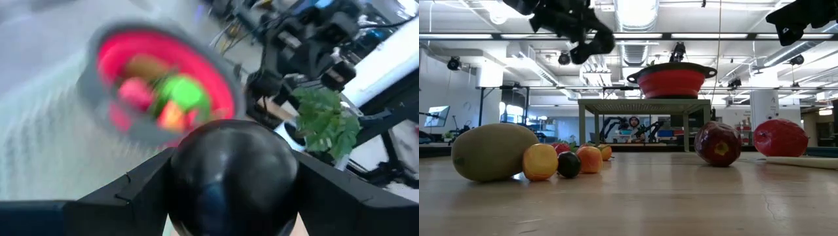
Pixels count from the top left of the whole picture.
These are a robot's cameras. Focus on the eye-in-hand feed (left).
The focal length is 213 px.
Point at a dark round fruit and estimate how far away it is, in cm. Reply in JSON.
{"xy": [228, 171], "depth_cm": 7.4}
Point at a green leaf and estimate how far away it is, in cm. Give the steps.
Pixel: (327, 121)
Endpoints: (296, 125), (358, 120)
Apparent size = sqrt((358 - 296)^2 + (125 - 120)^2) = 62 px
Physical size ≈ 14.2 cm
Distance from the camera = focal length * physical size / apparent size = 213 * 14.2 / 62 = 48.8 cm
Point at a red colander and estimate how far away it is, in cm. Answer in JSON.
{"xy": [107, 56], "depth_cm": 25.1}
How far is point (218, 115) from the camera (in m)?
0.31
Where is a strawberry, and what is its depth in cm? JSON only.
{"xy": [134, 95], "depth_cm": 19.9}
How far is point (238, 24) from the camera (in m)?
1.13
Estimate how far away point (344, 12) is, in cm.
42.3
